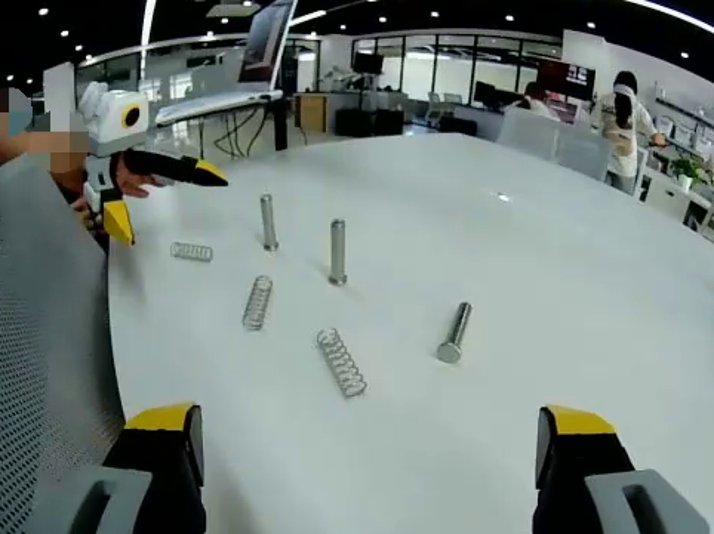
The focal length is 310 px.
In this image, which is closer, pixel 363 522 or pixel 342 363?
pixel 363 522

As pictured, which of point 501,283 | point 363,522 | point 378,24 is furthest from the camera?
point 378,24

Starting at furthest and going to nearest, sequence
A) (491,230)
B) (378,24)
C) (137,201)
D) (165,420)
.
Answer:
(378,24) > (137,201) > (491,230) > (165,420)

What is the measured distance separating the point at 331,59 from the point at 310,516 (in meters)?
6.51

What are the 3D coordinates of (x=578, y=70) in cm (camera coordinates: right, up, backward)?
(233.9, 211.5, -219.5)

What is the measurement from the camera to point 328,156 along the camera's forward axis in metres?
0.69

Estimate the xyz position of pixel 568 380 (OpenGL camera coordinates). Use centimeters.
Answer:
(15.4, -8.2, -17.9)

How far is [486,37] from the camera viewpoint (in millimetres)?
3992

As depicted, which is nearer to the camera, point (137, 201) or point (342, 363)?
point (342, 363)

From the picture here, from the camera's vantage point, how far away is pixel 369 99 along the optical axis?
15.888ft

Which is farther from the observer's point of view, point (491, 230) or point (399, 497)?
point (491, 230)

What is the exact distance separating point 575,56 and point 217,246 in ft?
18.23

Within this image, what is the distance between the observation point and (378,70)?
4532 millimetres

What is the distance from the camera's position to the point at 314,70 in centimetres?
511.7

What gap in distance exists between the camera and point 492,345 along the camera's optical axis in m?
0.21

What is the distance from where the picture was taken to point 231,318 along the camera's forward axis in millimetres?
232

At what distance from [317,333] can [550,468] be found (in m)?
0.18

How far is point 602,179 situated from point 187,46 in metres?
6.04

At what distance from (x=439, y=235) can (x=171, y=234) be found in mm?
340

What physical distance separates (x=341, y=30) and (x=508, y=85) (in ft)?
10.90

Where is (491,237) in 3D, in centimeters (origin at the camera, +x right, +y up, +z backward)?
(16.7, 3.8, -36.6)

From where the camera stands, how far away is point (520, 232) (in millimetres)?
384

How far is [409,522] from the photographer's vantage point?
0.11 m
